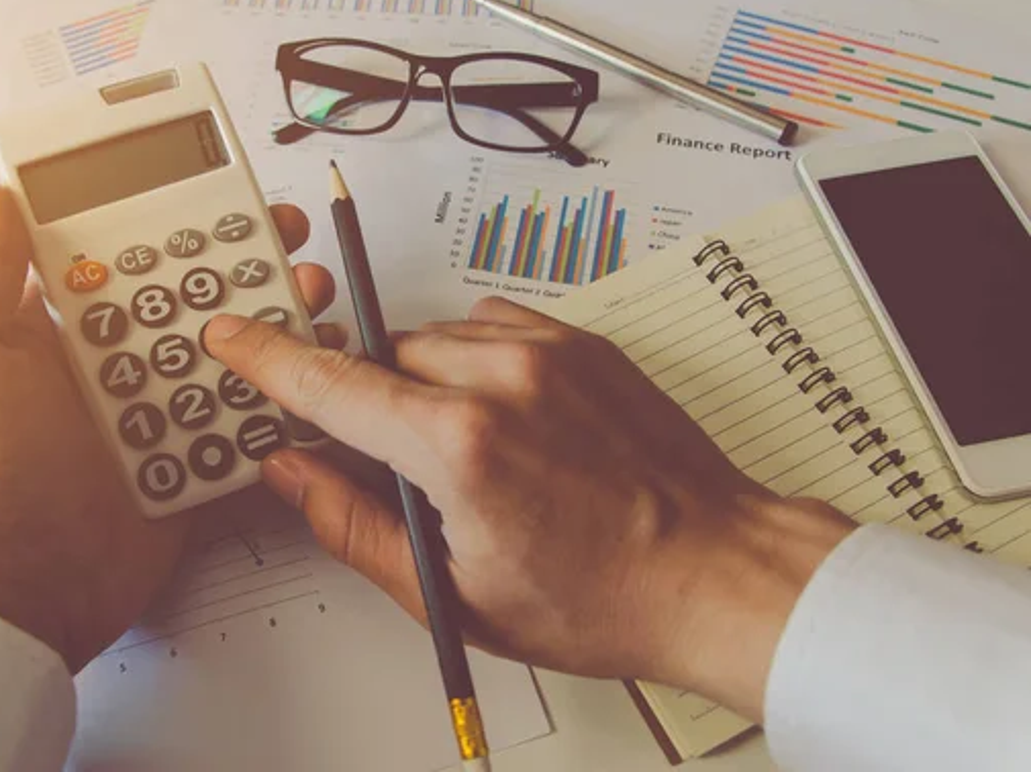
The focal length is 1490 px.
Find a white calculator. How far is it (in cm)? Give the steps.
Pixel: (158, 276)
Edge pixels: (105, 88), (215, 497)
Size in the image = √((215 - 105)² + (497 - 88)²) = 424 px
Real size ≈ 14.4 cm
Depth = focal length × real size / size in the image = 1490 × 14.4 / 424 = 50.6 cm
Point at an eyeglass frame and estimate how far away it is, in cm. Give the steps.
Pixel: (442, 94)
Edge pixels: (282, 78), (593, 103)
Size in the image = √((593 - 282)² + (103 - 78)²) = 312 px
Real size ≈ 12.8 cm
Depth = focal length × real size / size in the image = 1490 × 12.8 / 312 = 61.1 cm
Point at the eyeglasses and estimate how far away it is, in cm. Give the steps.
Pixel: (466, 94)
Edge pixels: (282, 82), (593, 103)
Size in the image = √((593 - 282)² + (103 - 82)²) = 312 px
Real size ≈ 12.9 cm
Depth = focal length × real size / size in the image = 1490 × 12.9 / 312 = 61.6 cm
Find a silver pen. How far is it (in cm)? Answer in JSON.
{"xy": [646, 70], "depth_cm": 61.8}
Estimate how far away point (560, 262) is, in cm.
56.9
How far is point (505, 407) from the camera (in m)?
0.461
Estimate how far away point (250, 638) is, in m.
0.494
